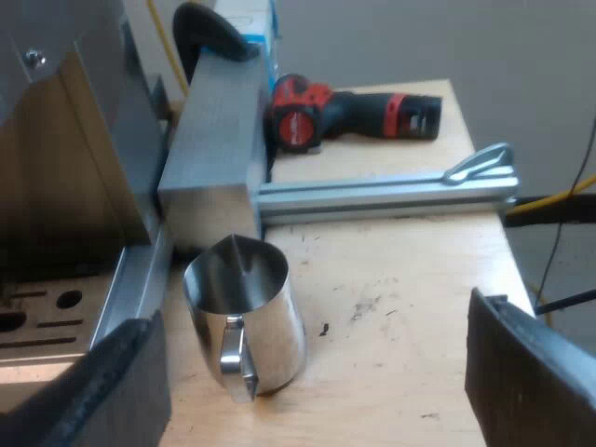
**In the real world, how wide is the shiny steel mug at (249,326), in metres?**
It's about 0.066m across.

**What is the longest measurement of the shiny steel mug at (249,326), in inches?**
Somewhere around 4.5in.

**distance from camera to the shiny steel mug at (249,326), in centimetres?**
I'd say 36.2cm.

